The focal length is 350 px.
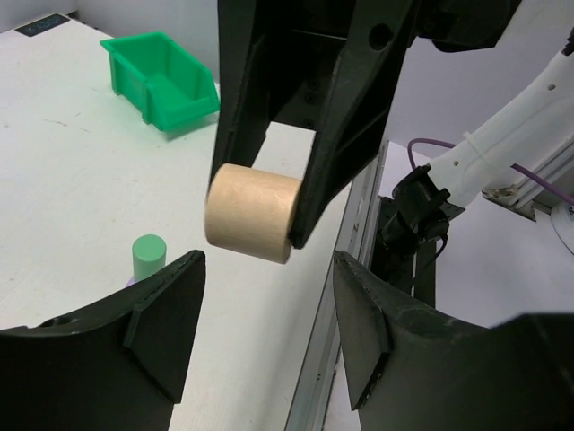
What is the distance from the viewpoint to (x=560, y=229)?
2.437 feet

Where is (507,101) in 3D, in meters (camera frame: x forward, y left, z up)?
(0.652, -0.425, 0.221)

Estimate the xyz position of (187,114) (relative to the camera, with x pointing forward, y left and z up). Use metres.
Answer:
(0.592, 0.156, 0.176)

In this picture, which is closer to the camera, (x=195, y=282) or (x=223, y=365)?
(x=195, y=282)

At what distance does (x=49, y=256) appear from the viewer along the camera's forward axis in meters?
0.41

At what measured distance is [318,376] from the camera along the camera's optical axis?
418 millimetres

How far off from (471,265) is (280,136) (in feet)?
1.36

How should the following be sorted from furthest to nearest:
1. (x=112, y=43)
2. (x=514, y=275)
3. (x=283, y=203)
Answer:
(x=514, y=275) > (x=112, y=43) > (x=283, y=203)

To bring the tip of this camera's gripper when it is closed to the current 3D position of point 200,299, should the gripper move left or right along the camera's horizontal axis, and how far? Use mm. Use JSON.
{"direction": "left", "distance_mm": 26}

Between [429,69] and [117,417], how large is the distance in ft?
2.42

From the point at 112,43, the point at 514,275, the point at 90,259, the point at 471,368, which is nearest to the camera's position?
the point at 471,368

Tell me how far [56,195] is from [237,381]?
33.8 cm

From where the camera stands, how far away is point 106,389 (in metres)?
0.07

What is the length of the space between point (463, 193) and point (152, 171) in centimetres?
44.0

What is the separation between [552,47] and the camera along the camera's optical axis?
576mm

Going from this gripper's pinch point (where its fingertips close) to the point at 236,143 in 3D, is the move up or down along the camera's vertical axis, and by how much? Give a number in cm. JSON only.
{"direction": "up", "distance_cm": 4.7}

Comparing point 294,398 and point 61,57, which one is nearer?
point 294,398

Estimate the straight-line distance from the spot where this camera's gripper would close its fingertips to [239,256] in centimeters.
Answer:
34.6

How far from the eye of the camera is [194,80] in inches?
25.08

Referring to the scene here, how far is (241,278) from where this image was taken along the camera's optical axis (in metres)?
0.47

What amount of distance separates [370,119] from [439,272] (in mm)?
499

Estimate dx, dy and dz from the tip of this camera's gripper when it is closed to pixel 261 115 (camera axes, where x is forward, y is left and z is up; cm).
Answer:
(1.8, 0.4, 6.6)

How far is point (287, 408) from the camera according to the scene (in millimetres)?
387

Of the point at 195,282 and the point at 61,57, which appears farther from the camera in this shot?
the point at 61,57

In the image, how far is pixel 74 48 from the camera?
0.67m

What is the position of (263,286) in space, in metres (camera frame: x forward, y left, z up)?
(0.471, 0.023, -0.091)

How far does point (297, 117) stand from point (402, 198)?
13.87 inches
